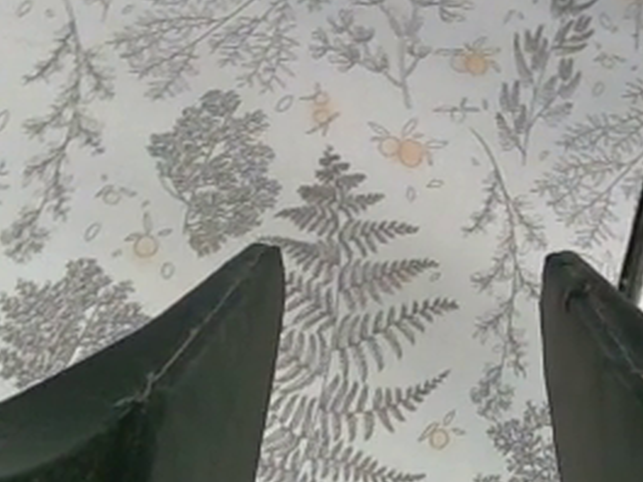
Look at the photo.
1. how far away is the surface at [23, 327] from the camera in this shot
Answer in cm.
38.9 centimeters
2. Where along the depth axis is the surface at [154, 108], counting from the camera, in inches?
16.6 inches
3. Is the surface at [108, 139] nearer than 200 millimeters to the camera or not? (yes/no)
no
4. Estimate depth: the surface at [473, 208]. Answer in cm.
42.2 centimeters
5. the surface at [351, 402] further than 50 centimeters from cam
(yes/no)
no
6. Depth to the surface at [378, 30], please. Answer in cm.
44.5 centimeters
